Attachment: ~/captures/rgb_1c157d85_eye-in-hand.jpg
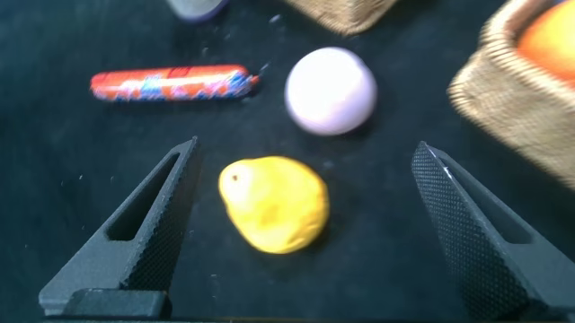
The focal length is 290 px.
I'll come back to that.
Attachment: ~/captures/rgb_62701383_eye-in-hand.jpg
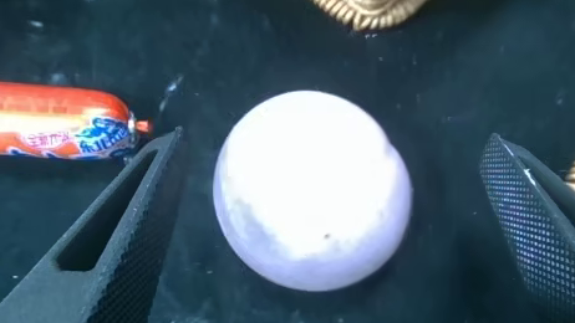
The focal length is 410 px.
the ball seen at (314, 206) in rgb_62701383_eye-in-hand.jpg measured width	66 millimetres
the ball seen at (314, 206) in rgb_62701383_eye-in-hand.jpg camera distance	121 millimetres
